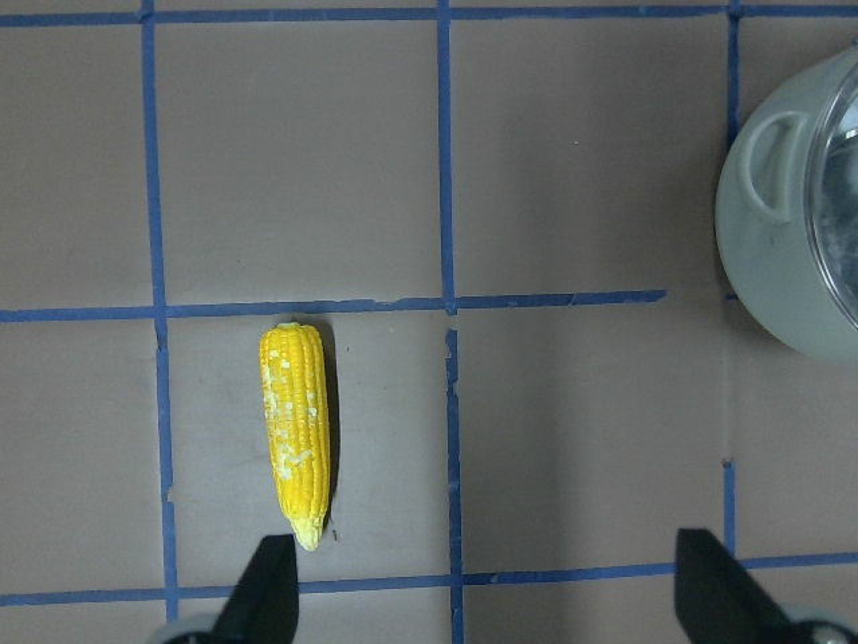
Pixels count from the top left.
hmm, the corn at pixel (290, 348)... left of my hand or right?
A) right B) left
B)
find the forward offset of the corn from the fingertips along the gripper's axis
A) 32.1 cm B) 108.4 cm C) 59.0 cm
A)
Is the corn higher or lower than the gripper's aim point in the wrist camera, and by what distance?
Up: 0.5 cm
